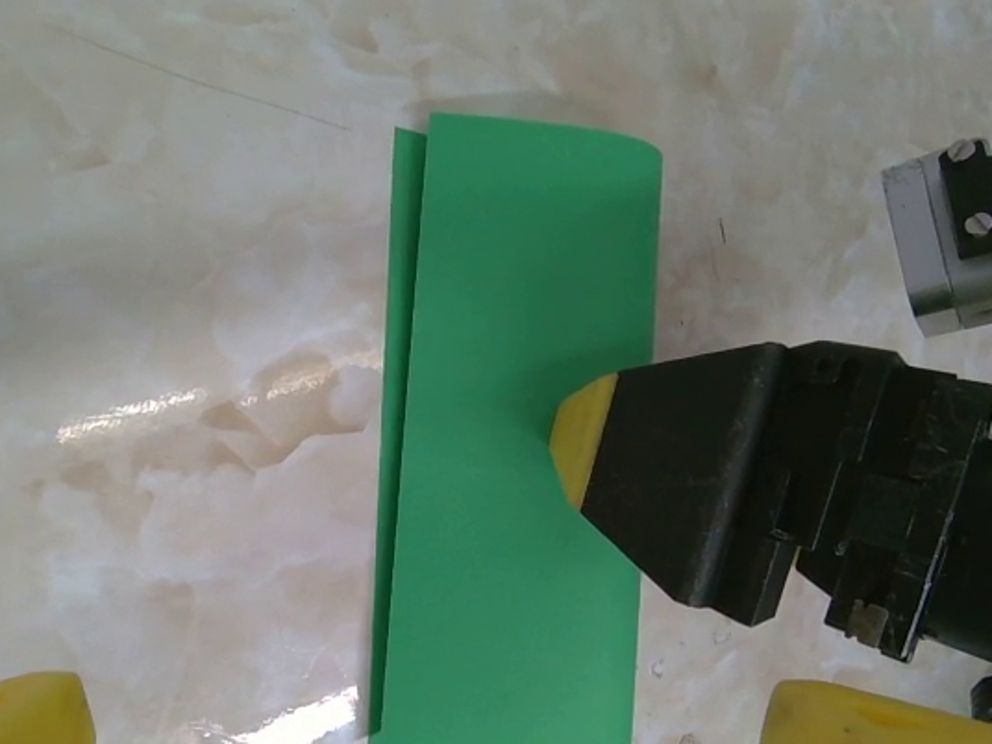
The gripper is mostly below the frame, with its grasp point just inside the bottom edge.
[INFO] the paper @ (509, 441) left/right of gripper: right
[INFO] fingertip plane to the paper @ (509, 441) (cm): 13.5
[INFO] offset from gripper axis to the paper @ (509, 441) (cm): right: 2.5; down: 2.6
